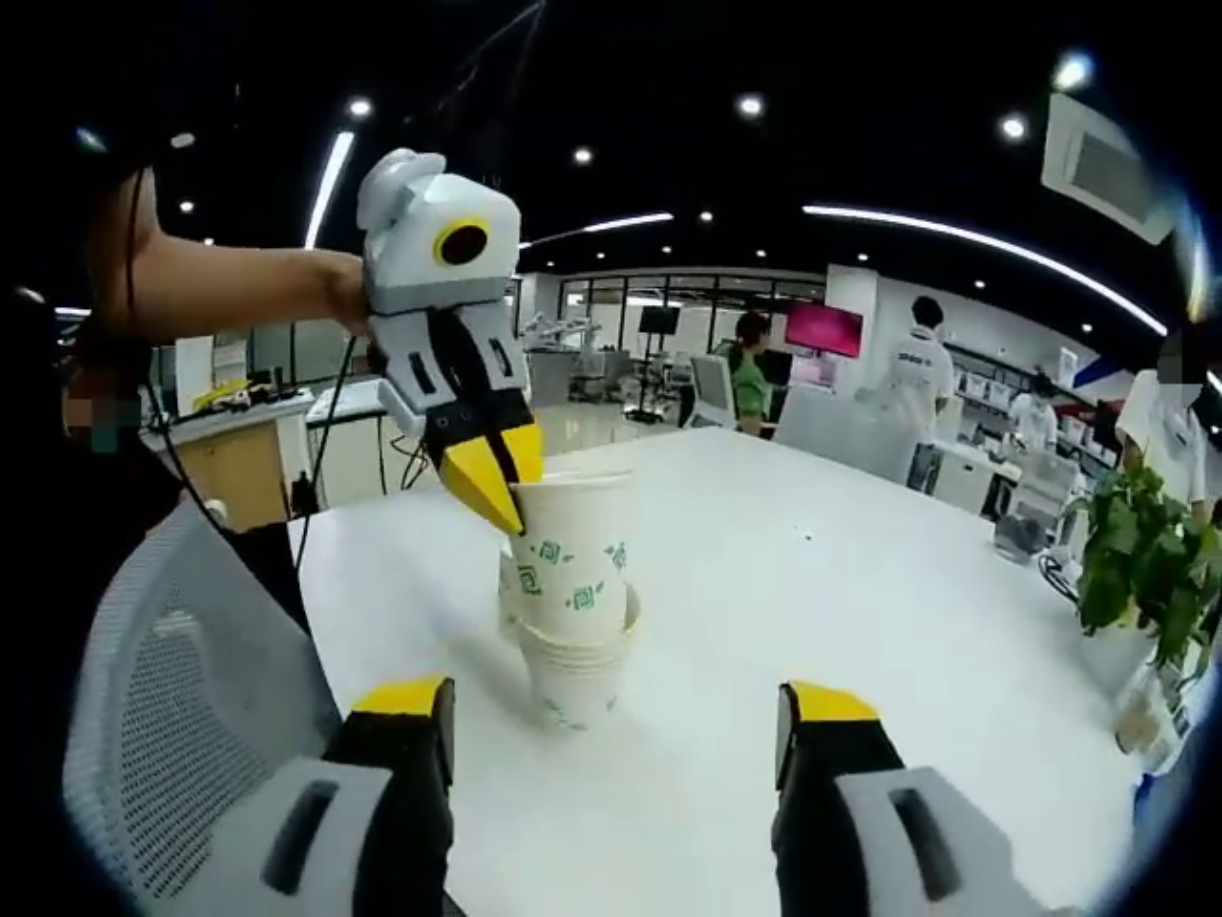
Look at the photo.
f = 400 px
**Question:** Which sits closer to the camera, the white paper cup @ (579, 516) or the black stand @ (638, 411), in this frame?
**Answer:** white paper cup

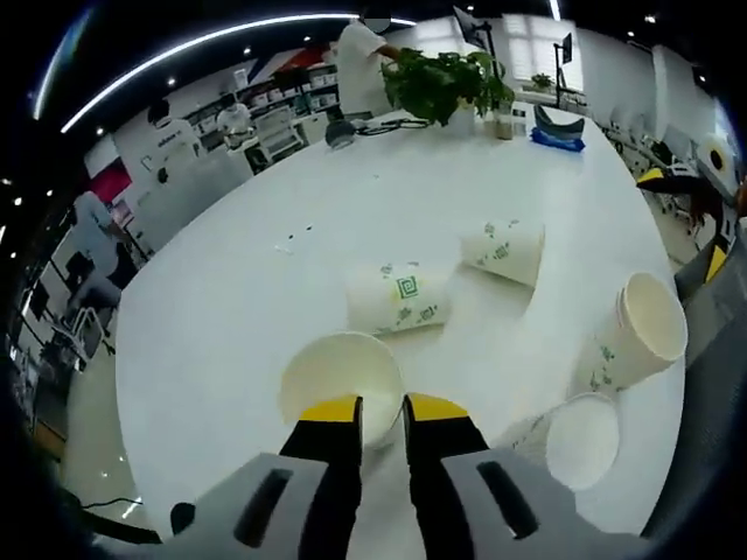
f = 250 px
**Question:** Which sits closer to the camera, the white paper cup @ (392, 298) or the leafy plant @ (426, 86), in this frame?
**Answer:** white paper cup

